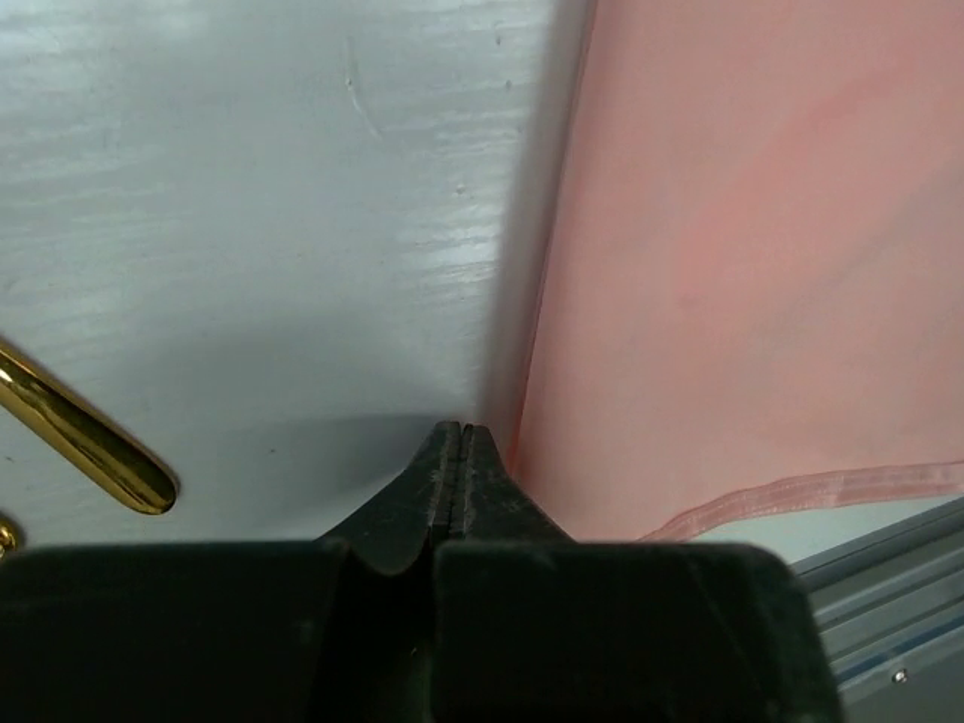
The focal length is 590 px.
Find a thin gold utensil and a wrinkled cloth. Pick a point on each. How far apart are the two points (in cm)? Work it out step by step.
Thin gold utensil: pixel (125, 470), depth: about 12.6 cm
Wrinkled cloth: pixel (747, 354), depth: about 17.7 cm
Offset in the image plane: about 15.9 cm
Depth offset = 17.7 - 12.6 = 5.1 cm
Total distance = sqrt(offset in the image plane^2 + depth offset^2) = sqrt(15.9^2 + 5.1^2) = 16.7 cm
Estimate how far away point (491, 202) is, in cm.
13.1
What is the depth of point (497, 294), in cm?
14.1
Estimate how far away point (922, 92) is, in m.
0.155
